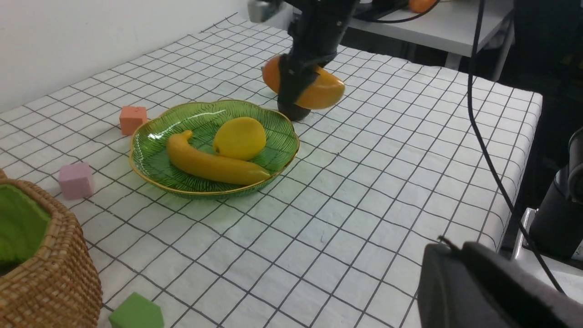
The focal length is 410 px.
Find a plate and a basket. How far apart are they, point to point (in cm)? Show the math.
Plate: pixel (197, 116), depth ≈ 69.0 cm
Basket: pixel (51, 292), depth ≈ 33.5 cm
Offset across the image ≈ 19.1 cm
Depth offset = 69.0 - 33.5 = 35.5 cm
Total distance = √(offset across the image² + depth offset²) = √(19.1² + 35.5²) = 40.3 cm
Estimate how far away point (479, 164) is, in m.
0.66
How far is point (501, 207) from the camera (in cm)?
58.4
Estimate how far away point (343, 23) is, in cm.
51.4
